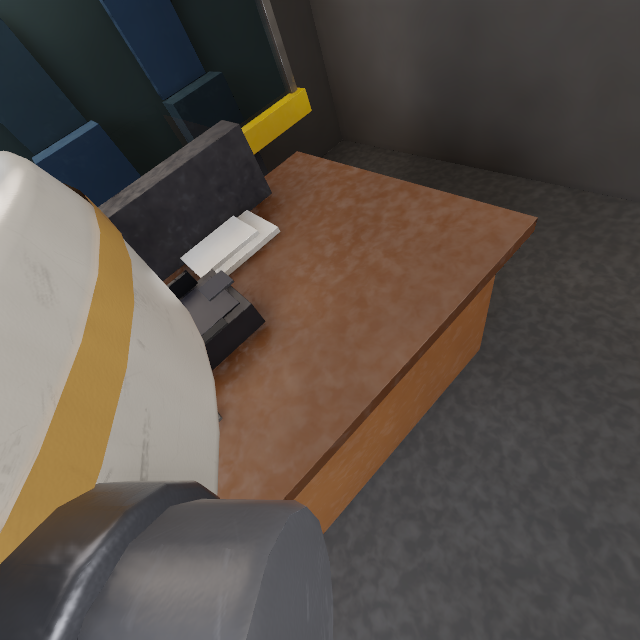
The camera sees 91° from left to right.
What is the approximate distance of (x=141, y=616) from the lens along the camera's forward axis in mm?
34

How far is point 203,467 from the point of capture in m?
0.09

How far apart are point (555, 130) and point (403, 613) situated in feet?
7.48

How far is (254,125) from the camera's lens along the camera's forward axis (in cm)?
155.0

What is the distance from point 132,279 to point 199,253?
1.15 metres

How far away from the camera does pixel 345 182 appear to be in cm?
119.5

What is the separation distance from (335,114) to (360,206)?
2161 mm

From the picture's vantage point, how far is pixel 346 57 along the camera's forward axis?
2.27m

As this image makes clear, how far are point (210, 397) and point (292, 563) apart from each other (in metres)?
0.07

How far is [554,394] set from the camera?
1247 millimetres

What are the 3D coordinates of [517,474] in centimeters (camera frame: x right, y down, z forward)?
(71.8, 56.2, 114.1)

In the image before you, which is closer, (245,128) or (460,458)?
(460,458)

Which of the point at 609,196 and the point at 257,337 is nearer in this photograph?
the point at 257,337

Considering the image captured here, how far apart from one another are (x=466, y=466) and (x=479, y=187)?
170.5 centimetres

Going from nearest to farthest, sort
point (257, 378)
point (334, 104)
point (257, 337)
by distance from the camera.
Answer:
1. point (257, 378)
2. point (257, 337)
3. point (334, 104)

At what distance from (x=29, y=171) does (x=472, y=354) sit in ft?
4.99

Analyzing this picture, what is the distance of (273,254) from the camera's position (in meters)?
1.08

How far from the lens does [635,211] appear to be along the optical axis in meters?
1.59

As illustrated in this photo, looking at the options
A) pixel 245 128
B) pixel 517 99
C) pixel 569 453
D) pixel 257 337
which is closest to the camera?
pixel 257 337

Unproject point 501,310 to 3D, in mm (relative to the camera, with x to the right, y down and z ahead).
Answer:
(874, -46, 1512)

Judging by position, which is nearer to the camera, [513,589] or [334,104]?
[513,589]

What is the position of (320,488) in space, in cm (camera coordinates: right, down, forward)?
(0.1, 50.1, 93.3)

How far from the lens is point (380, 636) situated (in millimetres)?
1013
